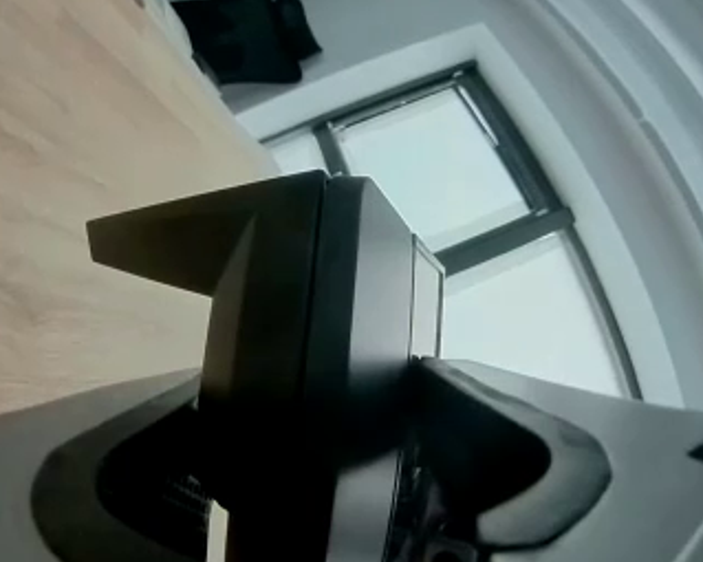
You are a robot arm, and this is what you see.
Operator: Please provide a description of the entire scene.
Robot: A black, angular object stands between two grey gripper fingers in the foreground. A light wood-grain surface lies to the left, while a dark-framed window set in a pale wall appears tilted in the background. A dark item is also visible near the top of the view.
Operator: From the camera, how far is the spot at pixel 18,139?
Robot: 4.8 inches
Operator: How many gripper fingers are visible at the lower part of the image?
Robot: Two gripper fingers
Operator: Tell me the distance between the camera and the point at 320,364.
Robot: 3.0 inches
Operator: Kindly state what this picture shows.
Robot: The picture shows a close view of a black, angular object between the fingers of a gripper, with a light wooden surface and a window beyond it.
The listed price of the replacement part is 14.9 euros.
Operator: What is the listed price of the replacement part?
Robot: 14.9 euros
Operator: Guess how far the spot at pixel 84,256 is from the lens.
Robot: 6.5 inches
